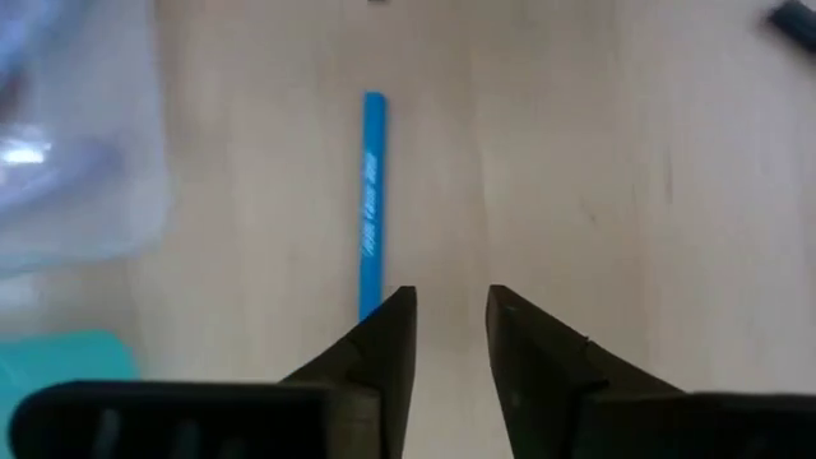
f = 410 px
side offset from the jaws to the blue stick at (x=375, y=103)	0.9 inches left
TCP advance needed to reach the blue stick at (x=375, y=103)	2.0 inches
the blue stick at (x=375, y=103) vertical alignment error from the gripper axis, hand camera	1.9 inches up
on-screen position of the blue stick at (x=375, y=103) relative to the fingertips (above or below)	above
